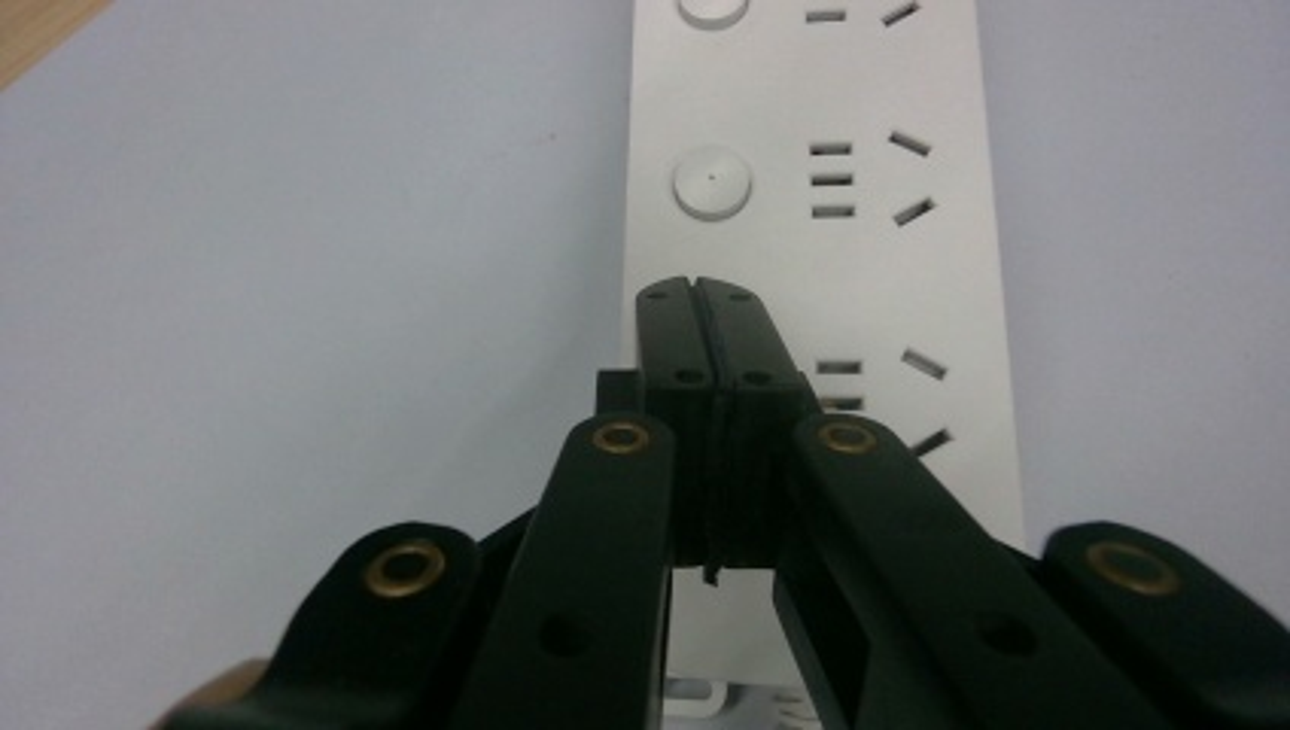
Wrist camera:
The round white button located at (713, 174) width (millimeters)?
15
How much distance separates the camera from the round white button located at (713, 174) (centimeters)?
13.1
